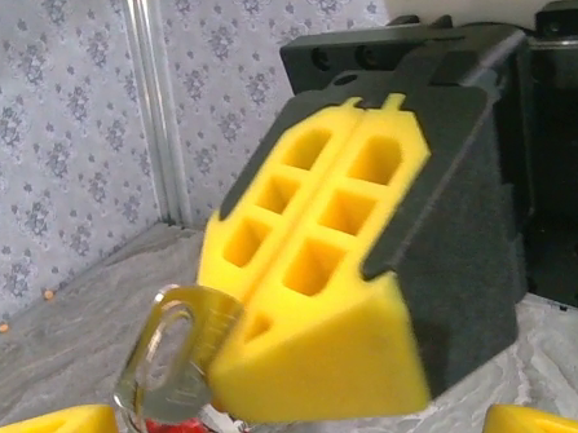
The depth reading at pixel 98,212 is 80.0 cm.
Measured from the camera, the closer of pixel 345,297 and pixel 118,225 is pixel 345,297.
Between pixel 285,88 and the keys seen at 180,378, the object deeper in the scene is pixel 285,88.
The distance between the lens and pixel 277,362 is 8.5 cm.
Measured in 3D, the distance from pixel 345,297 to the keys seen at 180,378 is 3.2 cm.
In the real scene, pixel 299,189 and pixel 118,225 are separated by 79.4 cm, point to point.
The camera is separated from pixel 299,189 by 10.2 cm.
